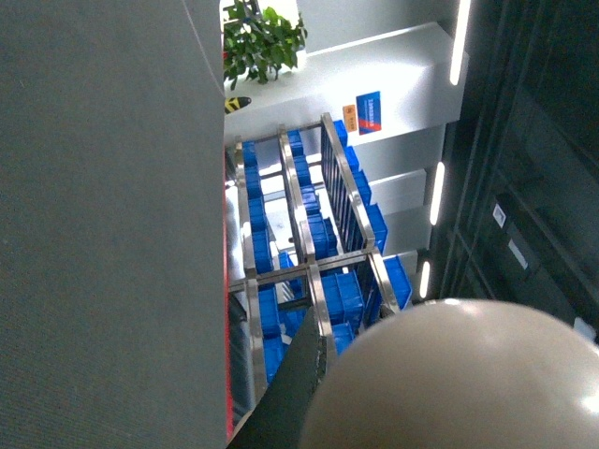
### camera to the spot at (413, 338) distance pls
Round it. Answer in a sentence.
The distance between the lens and the spot at (413, 338) is 3 in.

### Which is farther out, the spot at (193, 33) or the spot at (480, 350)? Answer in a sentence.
Depth comparison of the spot at (193, 33) and the spot at (480, 350): the farther is the spot at (193, 33).

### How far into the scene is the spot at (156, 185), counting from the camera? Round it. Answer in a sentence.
Looking through the camera, the spot at (156, 185) is about 22 in away.

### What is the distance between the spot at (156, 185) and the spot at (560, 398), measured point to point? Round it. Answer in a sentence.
The distance of the spot at (156, 185) from the spot at (560, 398) is about 22 in.

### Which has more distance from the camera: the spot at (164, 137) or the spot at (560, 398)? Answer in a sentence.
Of the spot at (560, 398) and the spot at (164, 137), the more remote from the camera is the spot at (164, 137).

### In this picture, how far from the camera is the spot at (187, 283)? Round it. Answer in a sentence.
From the lens, the spot at (187, 283) is about 23 in away.

